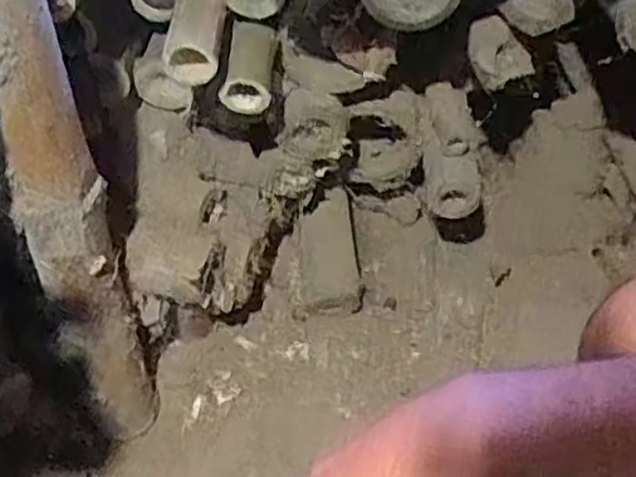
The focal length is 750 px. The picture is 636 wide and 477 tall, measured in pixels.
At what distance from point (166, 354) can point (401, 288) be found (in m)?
0.30

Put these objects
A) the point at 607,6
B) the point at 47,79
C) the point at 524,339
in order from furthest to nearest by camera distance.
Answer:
the point at 524,339 → the point at 607,6 → the point at 47,79

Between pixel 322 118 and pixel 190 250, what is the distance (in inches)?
7.66

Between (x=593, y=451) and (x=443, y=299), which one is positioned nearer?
(x=593, y=451)

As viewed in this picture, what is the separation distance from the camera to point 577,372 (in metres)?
0.35

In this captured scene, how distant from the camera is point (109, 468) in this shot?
785 millimetres

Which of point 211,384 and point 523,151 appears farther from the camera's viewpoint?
point 523,151

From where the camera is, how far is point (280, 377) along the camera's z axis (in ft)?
2.83

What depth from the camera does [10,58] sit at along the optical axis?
50.5cm

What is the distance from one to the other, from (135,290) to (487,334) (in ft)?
1.43

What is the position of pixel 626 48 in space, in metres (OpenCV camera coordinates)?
(0.288, -0.178, 0.686)

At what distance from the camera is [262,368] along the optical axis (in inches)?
34.21

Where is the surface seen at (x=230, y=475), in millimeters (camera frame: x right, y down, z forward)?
(-91, 246, 794)

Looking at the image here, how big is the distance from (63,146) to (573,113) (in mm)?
676

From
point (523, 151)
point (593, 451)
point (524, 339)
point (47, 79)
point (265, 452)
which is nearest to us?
point (593, 451)

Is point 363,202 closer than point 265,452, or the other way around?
point 265,452

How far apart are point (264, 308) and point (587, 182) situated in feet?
1.57

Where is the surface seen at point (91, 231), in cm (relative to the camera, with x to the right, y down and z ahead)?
(-19.2, -0.6, 63.5)

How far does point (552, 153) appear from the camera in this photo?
1027mm

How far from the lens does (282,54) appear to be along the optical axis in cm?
73.7

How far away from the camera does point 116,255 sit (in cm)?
69.4

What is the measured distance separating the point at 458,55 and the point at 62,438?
1.970ft

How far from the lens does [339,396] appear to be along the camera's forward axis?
0.85m
